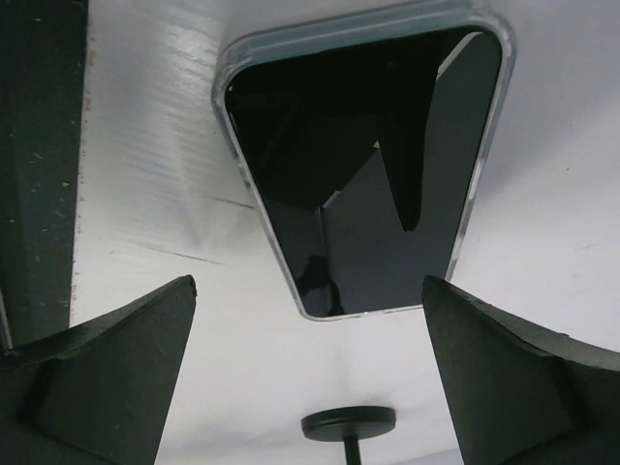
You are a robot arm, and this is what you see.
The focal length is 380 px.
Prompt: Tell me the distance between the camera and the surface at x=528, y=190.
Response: 144 mm

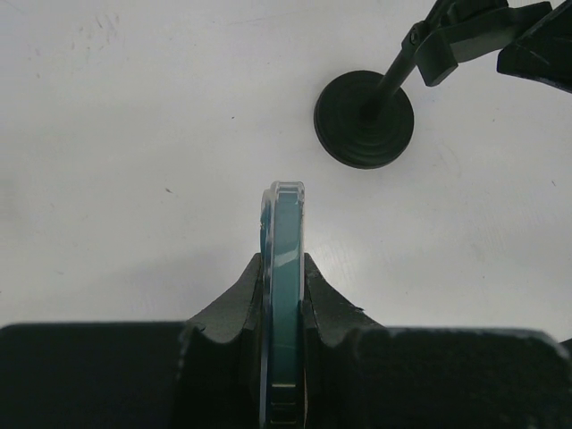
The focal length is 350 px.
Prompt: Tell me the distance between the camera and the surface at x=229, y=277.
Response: 355 mm

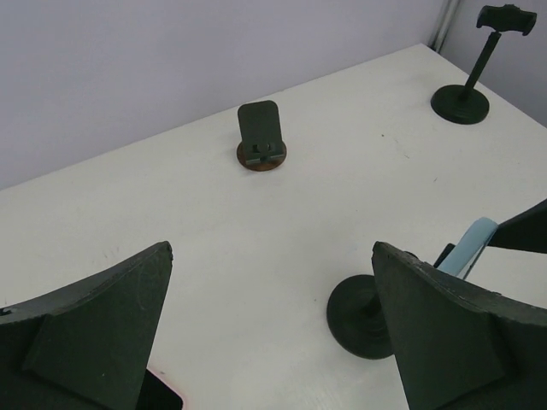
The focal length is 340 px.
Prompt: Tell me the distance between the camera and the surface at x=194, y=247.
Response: 523 mm

